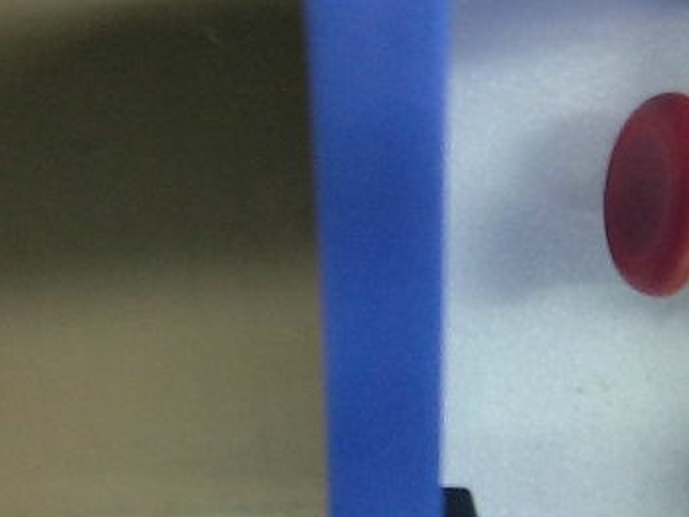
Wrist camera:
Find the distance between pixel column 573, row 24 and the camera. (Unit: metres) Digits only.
0.201

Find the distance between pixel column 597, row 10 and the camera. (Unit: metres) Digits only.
0.201

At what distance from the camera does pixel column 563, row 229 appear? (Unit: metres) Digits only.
0.217

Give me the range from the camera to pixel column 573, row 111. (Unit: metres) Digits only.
0.207

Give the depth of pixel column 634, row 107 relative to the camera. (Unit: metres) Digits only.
0.206

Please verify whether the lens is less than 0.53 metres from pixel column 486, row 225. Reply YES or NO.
YES.

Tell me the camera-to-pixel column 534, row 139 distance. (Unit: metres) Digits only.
0.210

